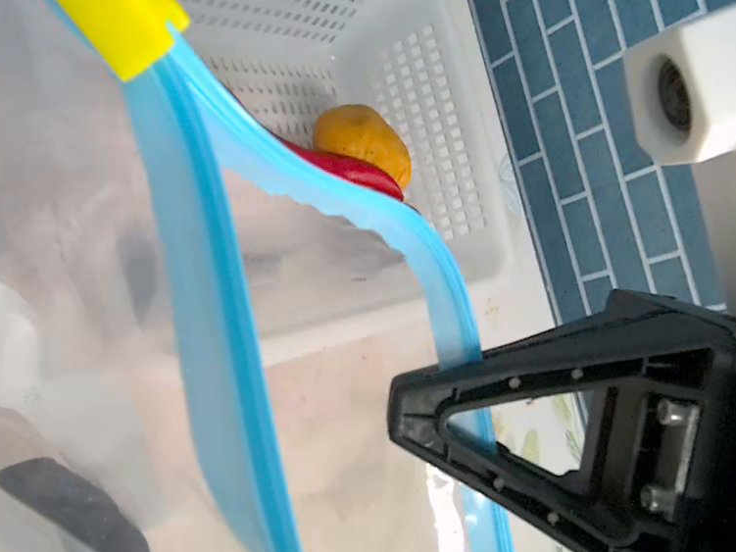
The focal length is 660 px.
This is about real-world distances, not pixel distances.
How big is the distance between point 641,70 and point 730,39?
24mm

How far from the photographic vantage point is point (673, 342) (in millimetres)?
160

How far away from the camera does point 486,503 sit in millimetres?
177

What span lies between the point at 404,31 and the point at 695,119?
16.79 inches

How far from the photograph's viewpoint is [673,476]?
157mm

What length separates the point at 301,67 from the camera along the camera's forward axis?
0.57 metres

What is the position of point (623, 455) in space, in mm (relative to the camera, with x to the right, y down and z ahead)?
(63, 42, 167)

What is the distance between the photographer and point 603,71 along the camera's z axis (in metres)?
0.79

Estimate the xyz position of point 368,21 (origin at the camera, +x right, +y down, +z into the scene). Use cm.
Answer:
(-0.3, -20.1, 56.5)

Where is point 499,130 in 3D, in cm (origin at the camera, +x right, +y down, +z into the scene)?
(15.2, -15.9, 80.3)

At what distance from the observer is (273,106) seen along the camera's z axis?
0.54 meters

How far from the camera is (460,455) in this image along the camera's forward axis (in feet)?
0.56

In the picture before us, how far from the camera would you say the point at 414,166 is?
1.812 feet

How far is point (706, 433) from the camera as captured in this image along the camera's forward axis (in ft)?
0.51
